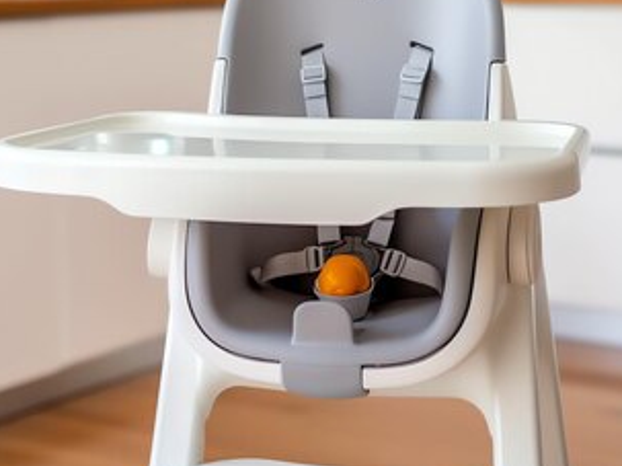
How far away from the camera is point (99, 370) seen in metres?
3.63

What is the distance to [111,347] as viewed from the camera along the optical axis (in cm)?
345

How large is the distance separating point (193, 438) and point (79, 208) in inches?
61.8

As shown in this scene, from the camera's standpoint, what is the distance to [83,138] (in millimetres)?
1774

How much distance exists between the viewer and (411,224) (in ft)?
6.43

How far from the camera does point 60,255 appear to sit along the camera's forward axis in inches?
129

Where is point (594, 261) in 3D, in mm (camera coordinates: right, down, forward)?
(682, 69, 3993)

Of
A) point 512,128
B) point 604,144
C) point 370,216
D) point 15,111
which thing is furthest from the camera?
point 604,144

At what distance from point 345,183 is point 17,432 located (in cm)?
193

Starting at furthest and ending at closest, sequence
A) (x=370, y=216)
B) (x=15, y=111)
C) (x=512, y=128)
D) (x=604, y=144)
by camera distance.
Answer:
(x=604, y=144)
(x=15, y=111)
(x=512, y=128)
(x=370, y=216)

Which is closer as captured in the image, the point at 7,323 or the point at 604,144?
the point at 7,323

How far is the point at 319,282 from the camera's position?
1820 millimetres

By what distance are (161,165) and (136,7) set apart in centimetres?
199

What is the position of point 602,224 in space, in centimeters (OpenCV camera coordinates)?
(70, -2, 397)

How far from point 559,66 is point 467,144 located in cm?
232

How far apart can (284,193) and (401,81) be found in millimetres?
487

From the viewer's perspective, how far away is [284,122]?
72.0 inches

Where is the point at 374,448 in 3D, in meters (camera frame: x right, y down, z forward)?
(0.12, 0.41, 3.15)

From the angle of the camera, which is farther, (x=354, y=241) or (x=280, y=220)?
(x=354, y=241)

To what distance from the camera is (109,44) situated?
3.37 m

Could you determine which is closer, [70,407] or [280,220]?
[280,220]

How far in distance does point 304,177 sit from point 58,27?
184 cm

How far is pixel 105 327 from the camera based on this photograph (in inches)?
135
